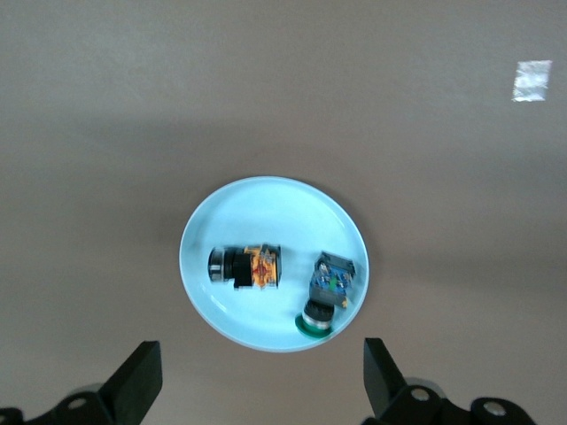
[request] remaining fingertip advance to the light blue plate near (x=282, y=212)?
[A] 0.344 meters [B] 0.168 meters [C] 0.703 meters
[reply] B
